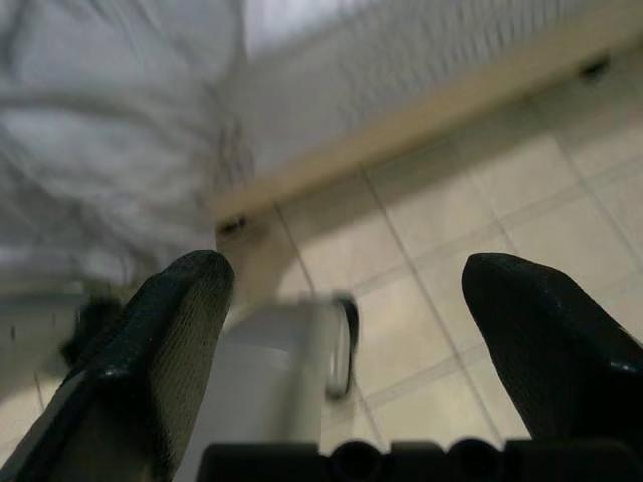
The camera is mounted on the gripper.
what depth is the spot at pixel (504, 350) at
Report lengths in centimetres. 8.4 cm
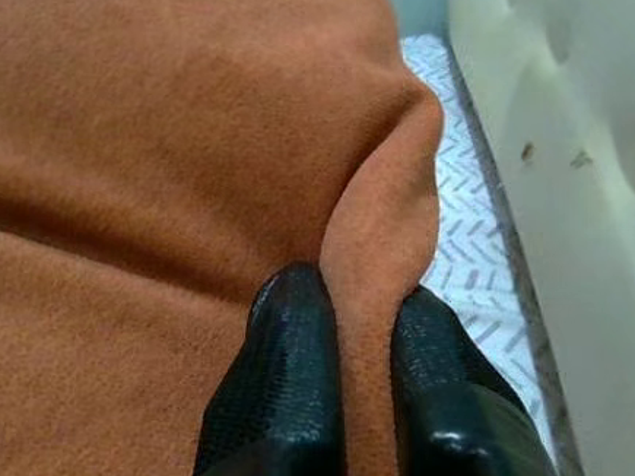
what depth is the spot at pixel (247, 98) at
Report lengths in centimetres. 10.3 cm
